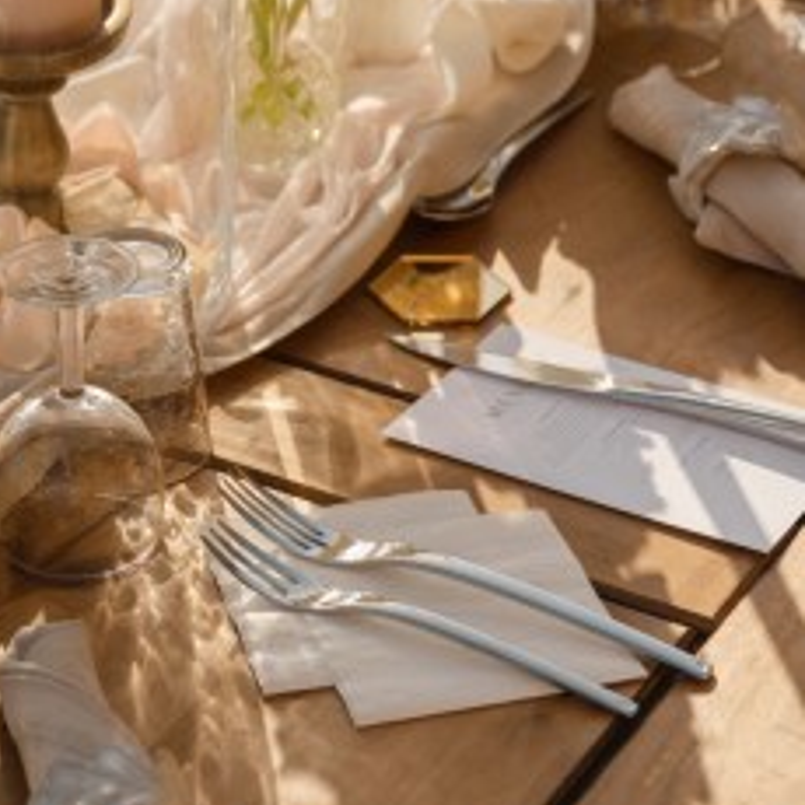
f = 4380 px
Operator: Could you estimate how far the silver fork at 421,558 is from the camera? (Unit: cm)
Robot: 169.1
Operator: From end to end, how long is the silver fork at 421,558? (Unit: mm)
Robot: 203
